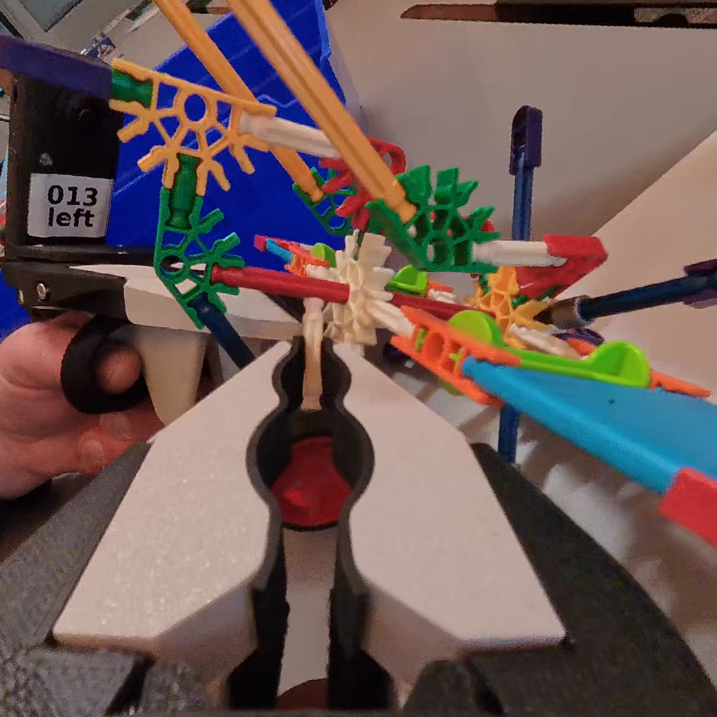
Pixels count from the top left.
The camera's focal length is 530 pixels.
Which object has the greater depth, the point at [246, 107] or the point at [62, 333]? The point at [62, 333].
What is the distance between the camera and the point at [228, 176]? 0.282 m.
When you look at this photo, can you tell me which of the two, the point at [291, 284] or the point at [265, 643], is positioned farther away from the camera that took it? The point at [265, 643].
Estimate the distance from the camera to the point at [319, 619]. 0.190 m.
The point at [580, 556] and the point at [246, 107]: distance? 0.114 m.
